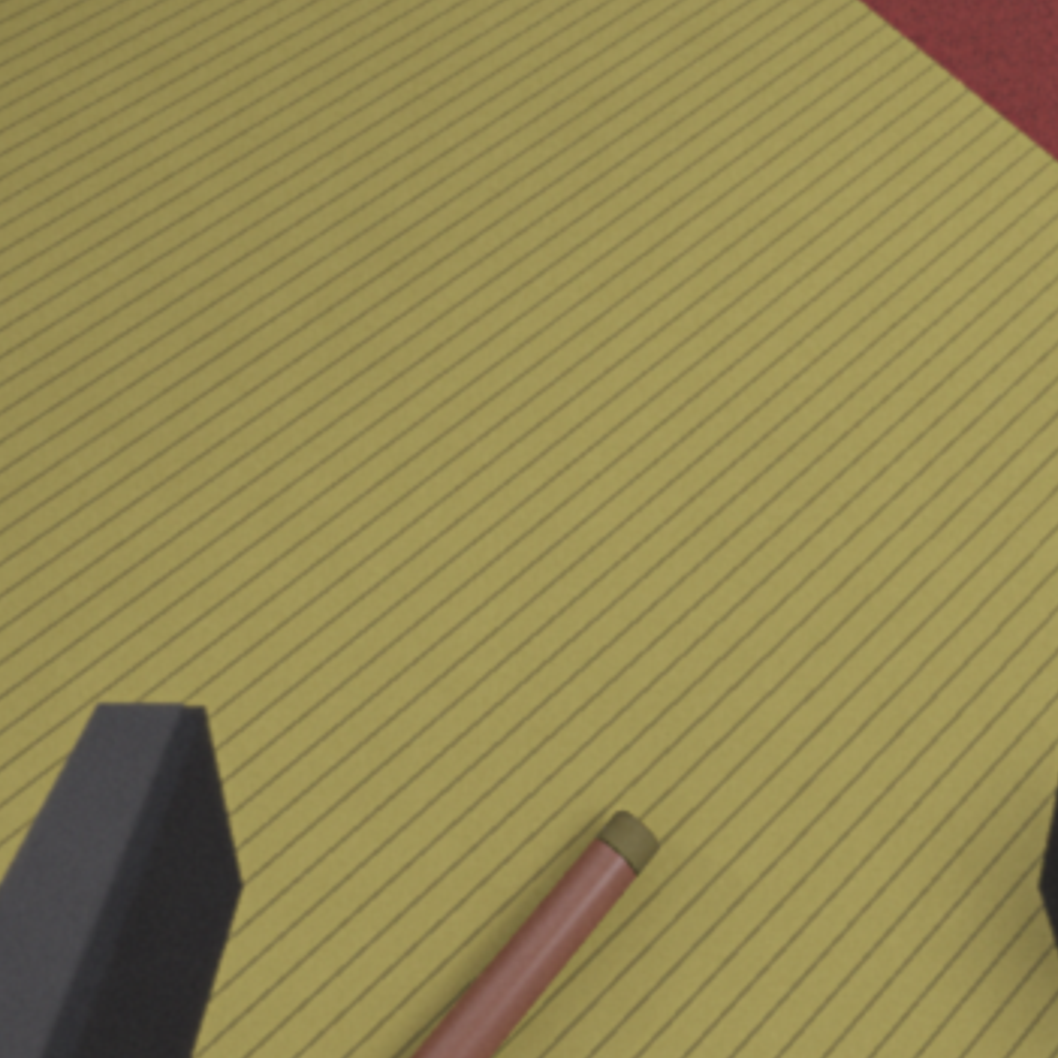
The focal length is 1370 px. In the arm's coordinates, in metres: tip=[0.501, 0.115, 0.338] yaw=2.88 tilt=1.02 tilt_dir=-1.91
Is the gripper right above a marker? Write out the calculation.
Marker: at (529, 960)
Where the gripper would land if lowered vertically: (509, 1018)
Gap right in the image ≈ 0.004 m
Gap up in the image ≈ 0.015 m
Image right, in the arm's axes = (cos(yaw), sin(yaw)) = (cos(2.88), sin(2.88)) = (-0.966, 0.259)
Image up, in the arm's axes = (-sin(yaw), cos(yaw)) = (-0.259, -0.966)
Move = gap right · image right + gap up · image up = 0.004 · (-0.966, 0.259) + 0.015 · (-0.259, -0.966) = (-0.008, -0.013) m
New position = tip + move = (0.501, 0.115) + (-0.008, -0.013) = (0.493, 0.102) m
Length of the move = √((-0.008)² + (-0.013)²) = 0.015 m
Lined up (within 0.02 m)? 0.015 < 0.02, so yes
